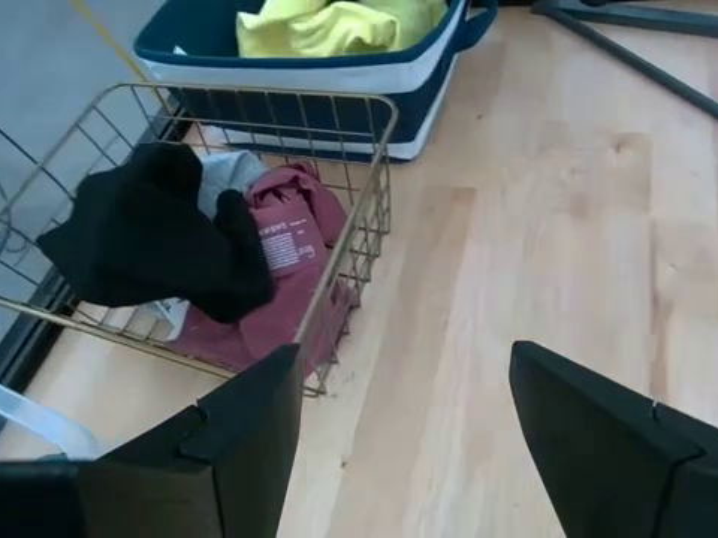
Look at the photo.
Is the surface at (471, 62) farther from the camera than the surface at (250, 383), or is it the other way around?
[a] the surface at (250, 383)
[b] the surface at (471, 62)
[b] the surface at (471, 62)

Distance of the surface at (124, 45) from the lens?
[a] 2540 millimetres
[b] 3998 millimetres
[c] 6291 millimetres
[a] 2540 millimetres

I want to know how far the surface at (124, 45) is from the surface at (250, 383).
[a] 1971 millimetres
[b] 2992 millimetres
[b] 2992 millimetres

